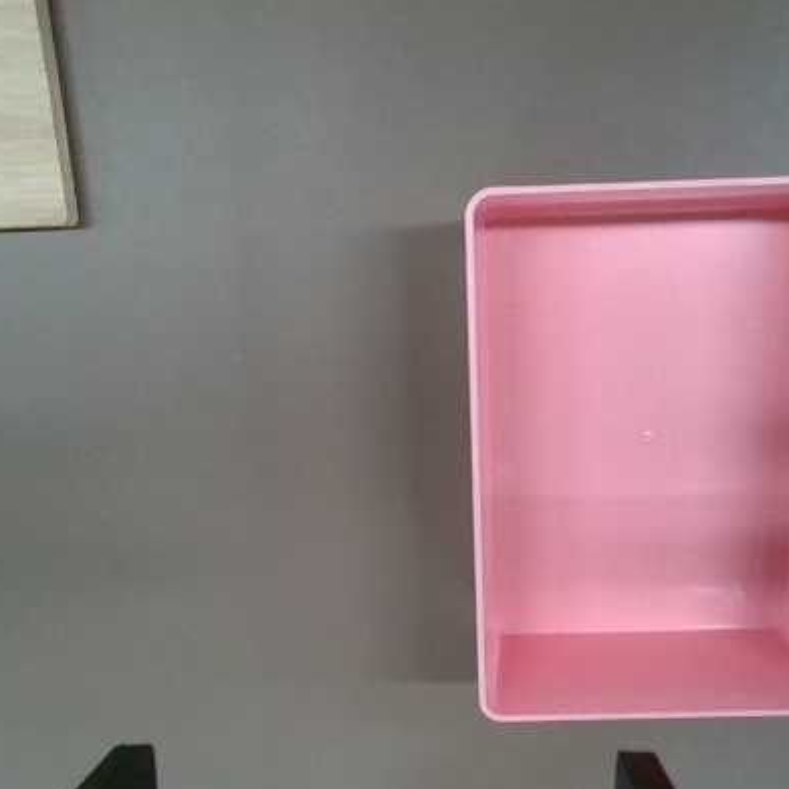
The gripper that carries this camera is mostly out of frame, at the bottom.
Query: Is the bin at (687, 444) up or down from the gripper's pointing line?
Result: The gripper should go up.
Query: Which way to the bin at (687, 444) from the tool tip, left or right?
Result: Going by the photo, right.
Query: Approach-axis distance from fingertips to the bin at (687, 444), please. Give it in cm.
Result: The bin at (687, 444) is 39.0 centimetres ahead.
